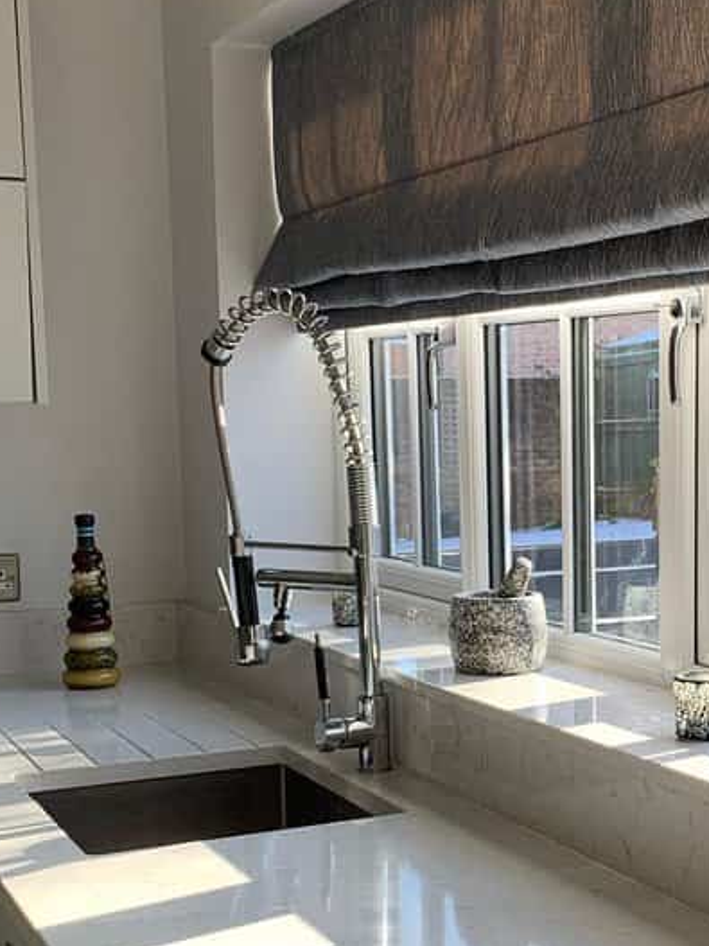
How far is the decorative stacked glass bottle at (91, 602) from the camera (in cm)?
309.2
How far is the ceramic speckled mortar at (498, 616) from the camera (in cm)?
244.5
